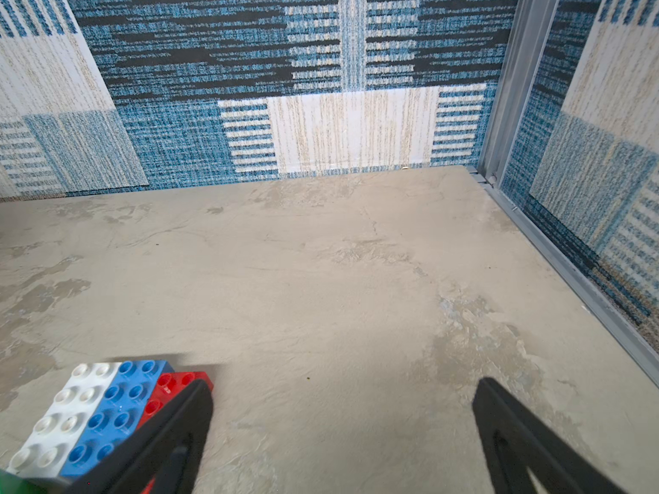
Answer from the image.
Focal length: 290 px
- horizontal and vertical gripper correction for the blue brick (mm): left by 143, down by 88
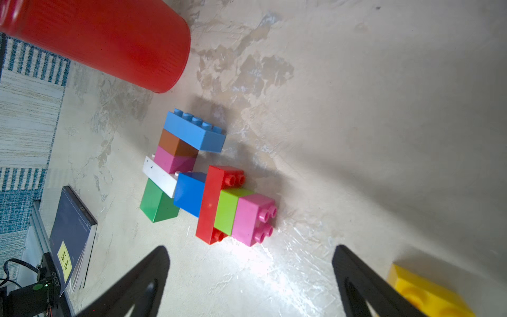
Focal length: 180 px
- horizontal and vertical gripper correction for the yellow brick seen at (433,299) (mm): right by 98, down by 19
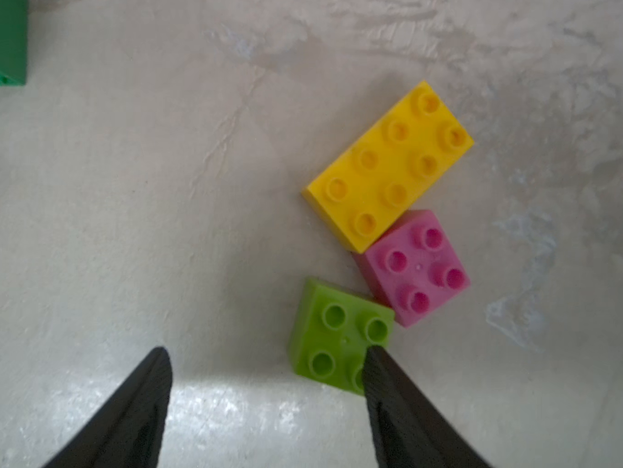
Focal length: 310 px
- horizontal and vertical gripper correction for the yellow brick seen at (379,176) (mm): right by 45, up by 38
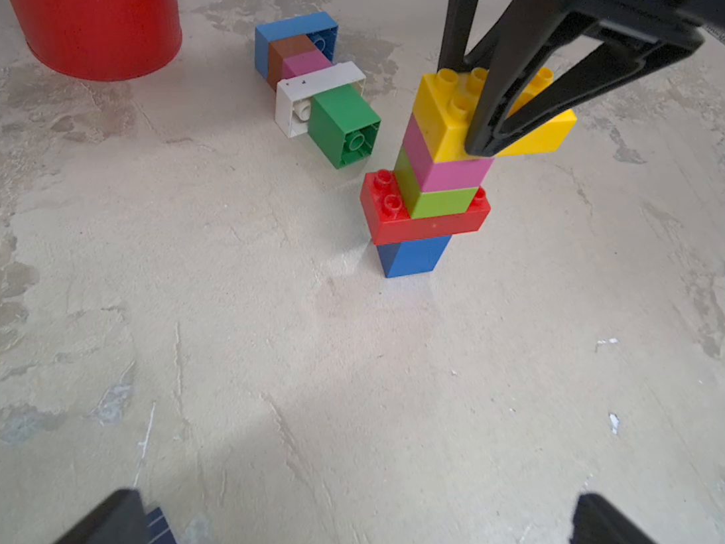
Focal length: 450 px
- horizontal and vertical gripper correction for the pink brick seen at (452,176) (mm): right by 40, up by 30
